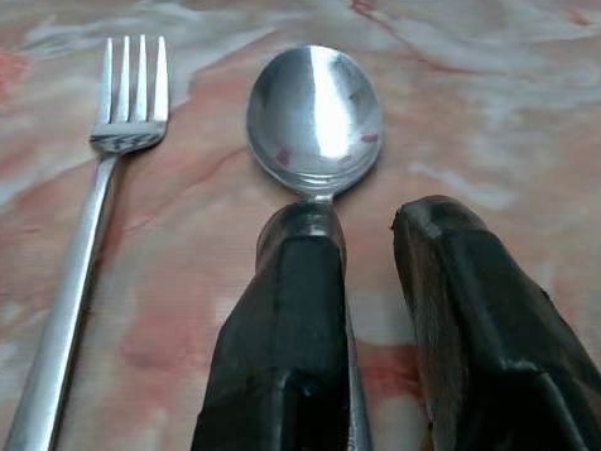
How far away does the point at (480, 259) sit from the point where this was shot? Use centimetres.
7.6
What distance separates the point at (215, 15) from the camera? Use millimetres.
237
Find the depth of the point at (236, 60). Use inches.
8.0
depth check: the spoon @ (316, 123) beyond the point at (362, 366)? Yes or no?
Yes.
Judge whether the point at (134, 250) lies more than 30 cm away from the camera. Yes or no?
No.
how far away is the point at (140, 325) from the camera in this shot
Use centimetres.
11.3
